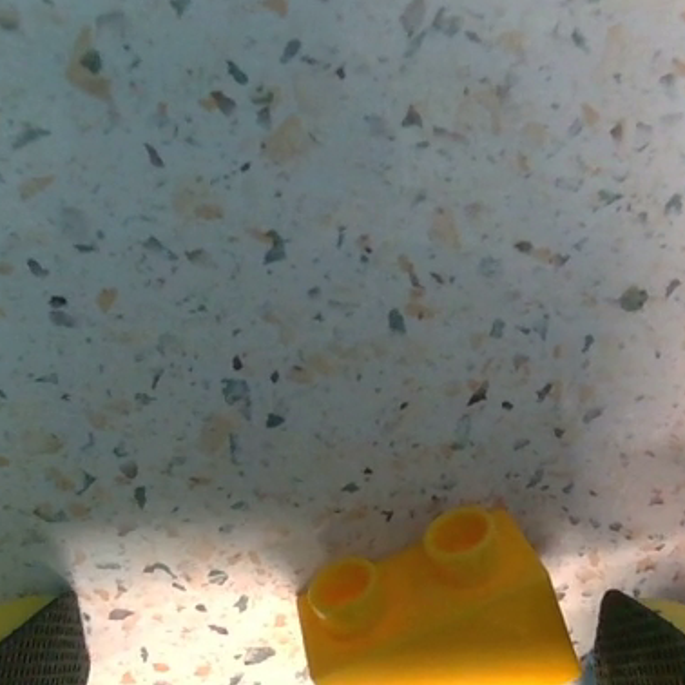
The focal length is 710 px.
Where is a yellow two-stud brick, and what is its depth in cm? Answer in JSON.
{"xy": [437, 636], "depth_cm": 8.6}
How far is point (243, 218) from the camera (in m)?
0.076
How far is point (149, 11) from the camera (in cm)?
6.7
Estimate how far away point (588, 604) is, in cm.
10.9
